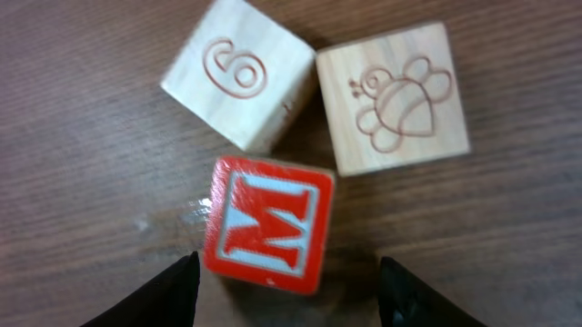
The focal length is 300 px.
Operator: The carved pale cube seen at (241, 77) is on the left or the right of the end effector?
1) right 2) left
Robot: 2)
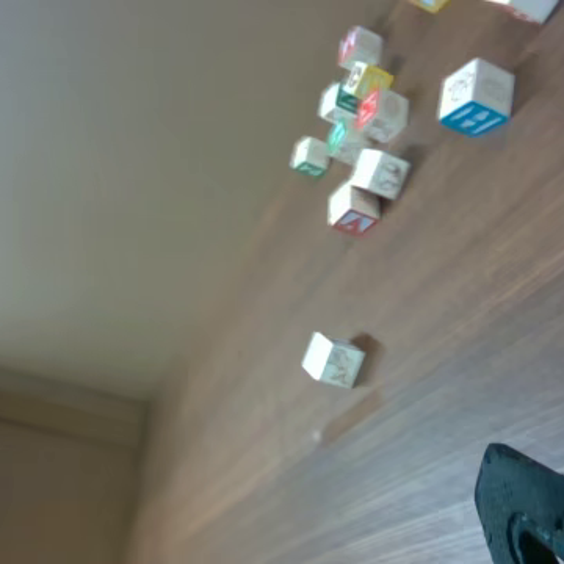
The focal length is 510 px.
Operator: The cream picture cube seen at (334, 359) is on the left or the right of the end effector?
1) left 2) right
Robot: 2)
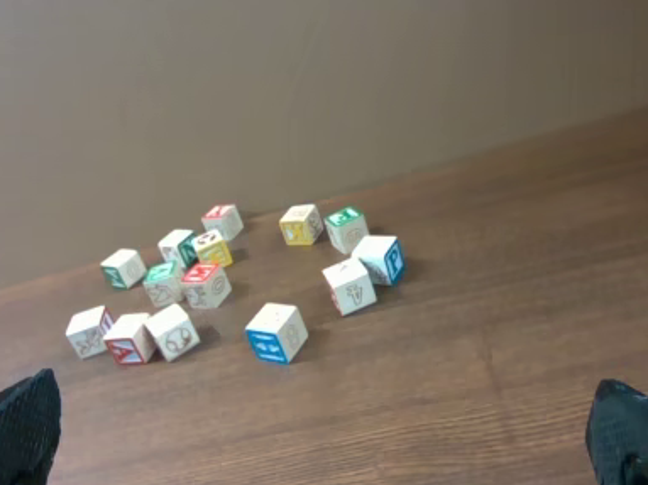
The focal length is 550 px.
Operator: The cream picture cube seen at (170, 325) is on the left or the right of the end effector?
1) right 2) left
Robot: 2)
